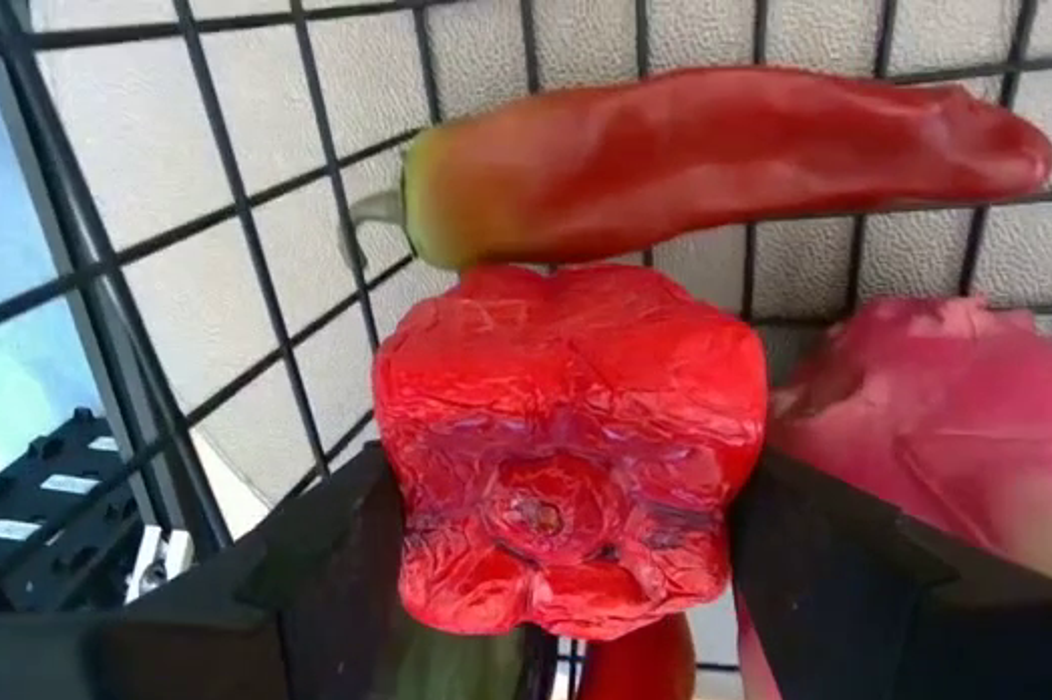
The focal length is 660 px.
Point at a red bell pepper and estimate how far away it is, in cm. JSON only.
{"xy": [552, 453], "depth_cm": 9.3}
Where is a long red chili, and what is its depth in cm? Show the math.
Position in the image: (715, 149)
Edge pixels: (678, 69), (701, 228)
Apparent span = √((701 − 678)² + (228 − 69)²) = 161 px
Actual span ≈ 3.1 cm
Distance from the camera = focal length × actual span / apparent span = 660 × 3.1 / 161 = 12.7 cm
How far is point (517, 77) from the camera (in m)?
0.155
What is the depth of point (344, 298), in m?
0.192
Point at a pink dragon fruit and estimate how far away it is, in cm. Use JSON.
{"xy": [976, 435], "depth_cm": 11.0}
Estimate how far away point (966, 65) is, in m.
0.137
